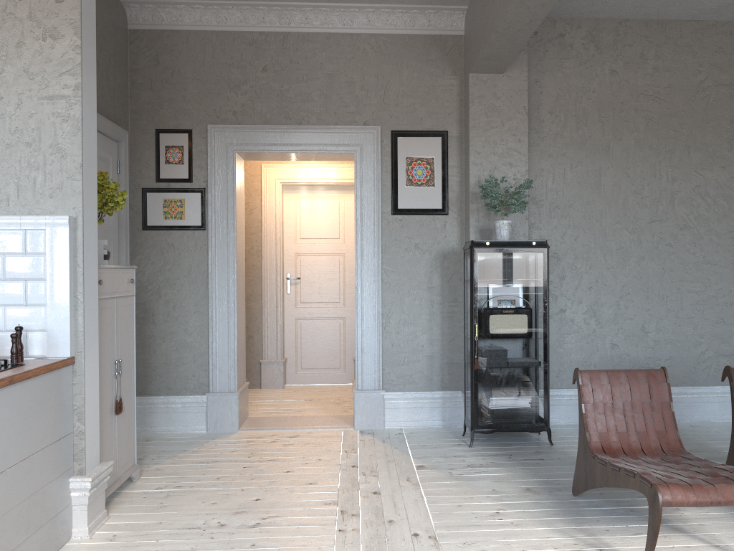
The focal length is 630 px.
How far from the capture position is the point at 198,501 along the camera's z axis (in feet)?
11.4

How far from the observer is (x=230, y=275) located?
4.98 m

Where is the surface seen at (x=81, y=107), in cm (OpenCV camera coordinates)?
(-148, -79, 300)

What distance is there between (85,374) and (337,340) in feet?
13.4

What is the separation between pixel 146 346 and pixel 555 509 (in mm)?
3294

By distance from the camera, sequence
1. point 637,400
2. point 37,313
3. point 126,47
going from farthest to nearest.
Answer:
point 126,47 → point 637,400 → point 37,313

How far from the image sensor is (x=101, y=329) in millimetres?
3331

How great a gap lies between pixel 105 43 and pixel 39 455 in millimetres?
3032

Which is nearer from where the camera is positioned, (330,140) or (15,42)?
(15,42)

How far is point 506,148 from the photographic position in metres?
4.93

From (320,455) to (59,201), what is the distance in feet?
7.63

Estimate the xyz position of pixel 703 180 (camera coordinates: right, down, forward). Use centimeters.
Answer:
(255, -78, 524)

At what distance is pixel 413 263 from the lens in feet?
16.7

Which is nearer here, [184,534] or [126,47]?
[184,534]

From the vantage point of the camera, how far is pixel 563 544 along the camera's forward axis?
2888mm

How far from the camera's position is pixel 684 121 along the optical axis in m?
5.23

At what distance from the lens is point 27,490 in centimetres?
258

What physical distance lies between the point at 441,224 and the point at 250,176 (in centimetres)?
262

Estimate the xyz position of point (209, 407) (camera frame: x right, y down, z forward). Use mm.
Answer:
(-1440, 1030, 4947)

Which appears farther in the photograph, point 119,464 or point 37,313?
point 119,464

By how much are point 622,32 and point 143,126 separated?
3918 mm

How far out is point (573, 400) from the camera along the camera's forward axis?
16.9 ft

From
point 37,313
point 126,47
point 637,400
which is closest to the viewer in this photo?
point 37,313
